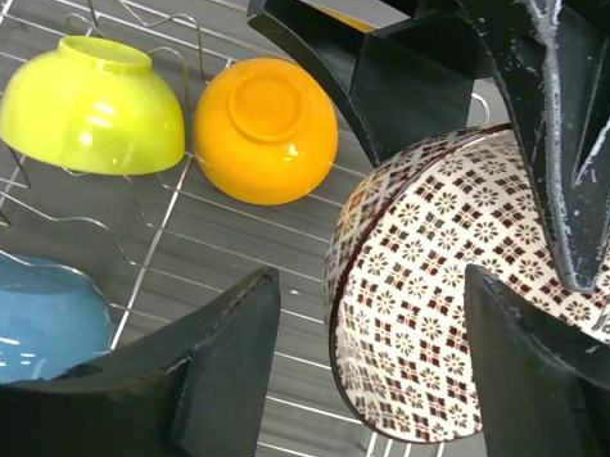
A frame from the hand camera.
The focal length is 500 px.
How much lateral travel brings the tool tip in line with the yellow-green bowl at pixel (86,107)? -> 0.164 m left
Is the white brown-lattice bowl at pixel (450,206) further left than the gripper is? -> No
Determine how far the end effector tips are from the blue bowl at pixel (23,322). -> 0.227 m
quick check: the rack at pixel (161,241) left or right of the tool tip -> Left
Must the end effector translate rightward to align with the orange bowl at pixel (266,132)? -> No
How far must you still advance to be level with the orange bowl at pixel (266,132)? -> 0.176 m
